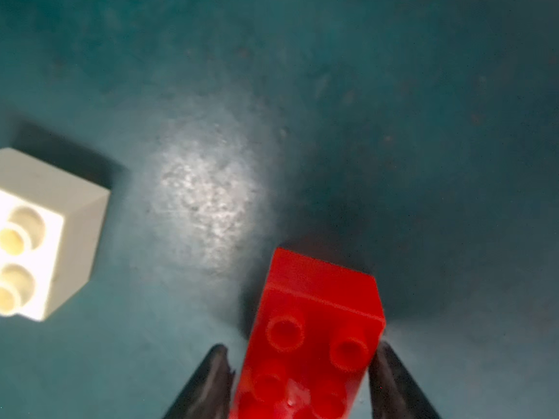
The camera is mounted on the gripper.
The end effector points straight at the red brick at pixel 317,295 after shifting 0.6 cm to the right and 2.9 cm up.
The estimated depth of the red brick at pixel 317,295 from the camera is 8.0 cm.
